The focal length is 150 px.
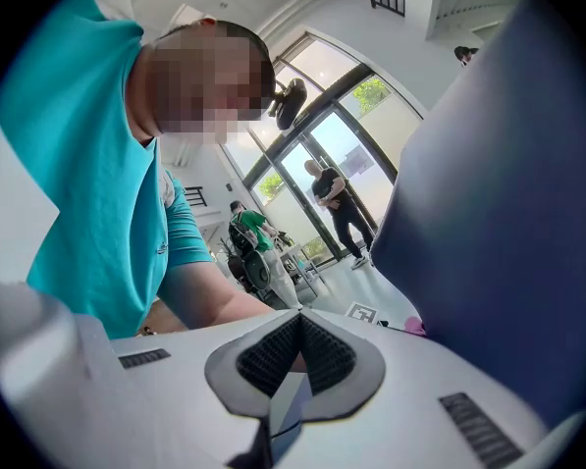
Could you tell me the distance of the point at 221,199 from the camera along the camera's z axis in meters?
3.532

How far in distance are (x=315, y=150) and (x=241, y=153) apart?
1.909m

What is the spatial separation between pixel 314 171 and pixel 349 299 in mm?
1574

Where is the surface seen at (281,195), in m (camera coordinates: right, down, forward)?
(-0.252, -0.819, 3.089)

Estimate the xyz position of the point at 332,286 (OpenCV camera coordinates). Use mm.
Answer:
(539, 713, 1944)

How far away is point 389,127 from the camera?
1.808 metres

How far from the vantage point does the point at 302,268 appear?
79.30 inches

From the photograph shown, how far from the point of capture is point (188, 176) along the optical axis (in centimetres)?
376.0

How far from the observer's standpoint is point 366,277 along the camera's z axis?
1.568m

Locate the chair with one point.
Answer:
[495,204]

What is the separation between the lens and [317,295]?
191.7 centimetres

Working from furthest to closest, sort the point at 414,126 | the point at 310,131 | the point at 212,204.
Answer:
1. the point at 212,204
2. the point at 310,131
3. the point at 414,126

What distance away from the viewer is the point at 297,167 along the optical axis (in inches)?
107.83

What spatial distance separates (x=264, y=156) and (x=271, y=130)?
0.573m

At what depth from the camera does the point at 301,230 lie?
10.024 ft

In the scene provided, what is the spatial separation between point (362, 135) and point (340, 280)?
2.300m

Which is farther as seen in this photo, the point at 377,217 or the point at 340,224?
the point at 377,217

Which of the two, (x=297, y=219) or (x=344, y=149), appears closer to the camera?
(x=344, y=149)
